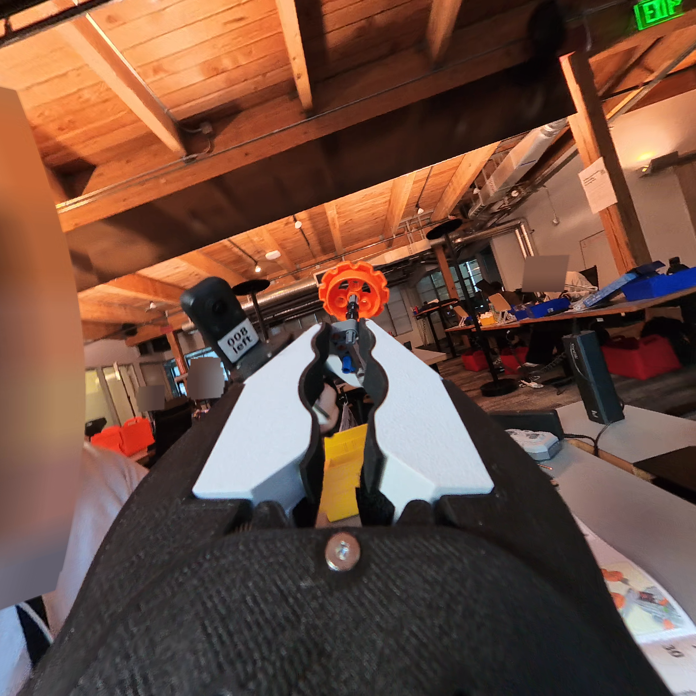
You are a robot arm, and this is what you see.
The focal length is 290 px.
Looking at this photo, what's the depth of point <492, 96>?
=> The depth is 2.67 m.
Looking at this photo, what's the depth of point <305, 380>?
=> The depth is 0.10 m.
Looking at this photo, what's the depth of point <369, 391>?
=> The depth is 0.11 m.
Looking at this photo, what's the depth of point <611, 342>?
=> The depth is 2.68 m.
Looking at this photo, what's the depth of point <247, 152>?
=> The depth is 2.81 m.
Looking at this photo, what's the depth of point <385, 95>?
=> The depth is 2.73 m.
